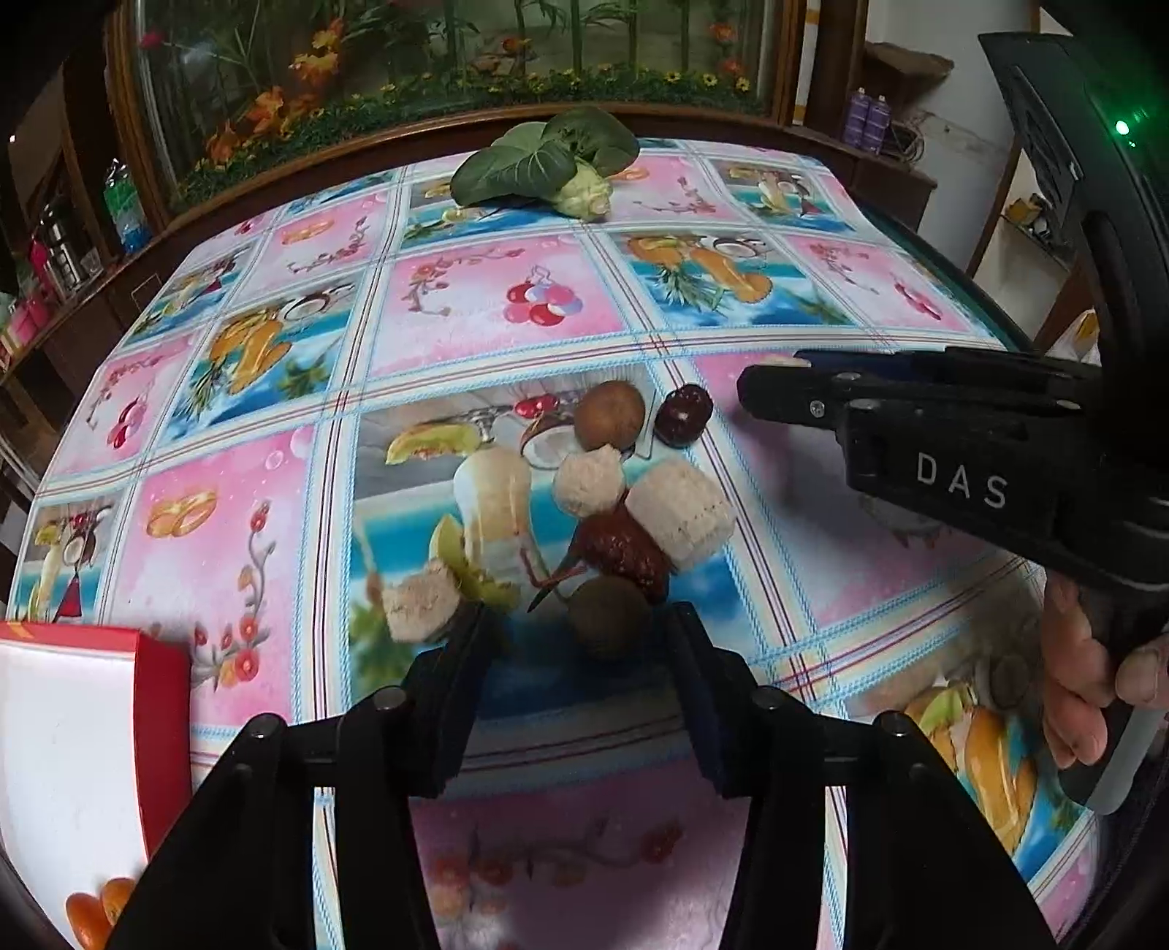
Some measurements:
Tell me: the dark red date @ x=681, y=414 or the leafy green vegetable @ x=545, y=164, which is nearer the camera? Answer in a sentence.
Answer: Checking the dark red date @ x=681, y=414 against the leafy green vegetable @ x=545, y=164, the one with less depth is the dark red date.
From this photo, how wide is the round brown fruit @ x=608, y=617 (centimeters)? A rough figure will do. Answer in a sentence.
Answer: The physical width of the round brown fruit @ x=608, y=617 comes out to 2cm.
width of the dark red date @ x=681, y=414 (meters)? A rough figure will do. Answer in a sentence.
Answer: The dark red date @ x=681, y=414 measures 0.02m across.
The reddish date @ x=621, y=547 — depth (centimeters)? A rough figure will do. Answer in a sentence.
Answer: The reddish date @ x=621, y=547 appears at a camera distance of 12cm.
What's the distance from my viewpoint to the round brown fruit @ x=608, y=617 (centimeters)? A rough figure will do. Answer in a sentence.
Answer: Seen from the camera, the round brown fruit @ x=608, y=617 lies at a depth of 11cm.
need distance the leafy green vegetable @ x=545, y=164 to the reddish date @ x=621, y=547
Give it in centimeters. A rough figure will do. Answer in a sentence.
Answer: The segment joining the leafy green vegetable @ x=545, y=164 and the reddish date @ x=621, y=547 has a length of 28cm.
